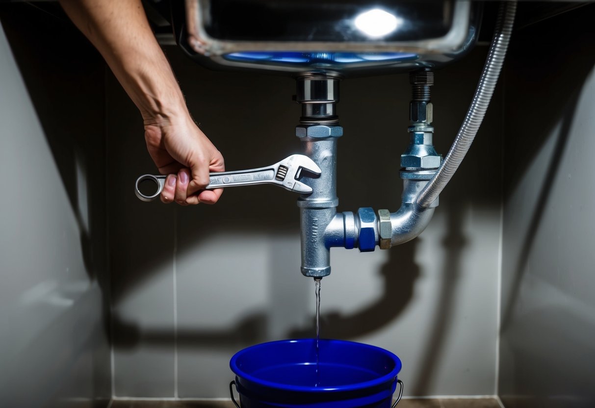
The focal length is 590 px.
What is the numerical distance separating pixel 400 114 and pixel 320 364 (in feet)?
1.29

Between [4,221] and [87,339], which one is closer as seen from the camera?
[4,221]

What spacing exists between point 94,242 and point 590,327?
0.68 m

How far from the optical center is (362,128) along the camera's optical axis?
2.97ft

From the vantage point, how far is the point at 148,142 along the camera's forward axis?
0.67 metres

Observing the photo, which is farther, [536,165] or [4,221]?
[536,165]

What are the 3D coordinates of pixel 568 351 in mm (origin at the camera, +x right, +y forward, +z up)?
(338, 734, -184)

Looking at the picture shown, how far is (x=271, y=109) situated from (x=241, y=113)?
0.05m

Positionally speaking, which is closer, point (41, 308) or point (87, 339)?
point (41, 308)

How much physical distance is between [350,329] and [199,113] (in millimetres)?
417

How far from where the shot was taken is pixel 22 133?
2.13 feet

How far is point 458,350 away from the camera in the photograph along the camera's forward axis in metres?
0.95

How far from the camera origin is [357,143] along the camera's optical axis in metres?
0.91

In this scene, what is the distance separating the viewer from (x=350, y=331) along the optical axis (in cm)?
95

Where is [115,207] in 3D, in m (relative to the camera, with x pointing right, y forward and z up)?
(-0.29, 0.93, -0.01)

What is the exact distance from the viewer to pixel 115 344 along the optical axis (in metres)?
0.95

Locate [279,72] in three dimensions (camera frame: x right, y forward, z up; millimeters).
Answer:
(-22, 722, 161)

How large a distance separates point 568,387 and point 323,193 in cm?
39

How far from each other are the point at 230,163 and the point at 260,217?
0.32 ft

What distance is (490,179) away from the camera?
3.03 ft

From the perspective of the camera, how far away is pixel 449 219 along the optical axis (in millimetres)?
928
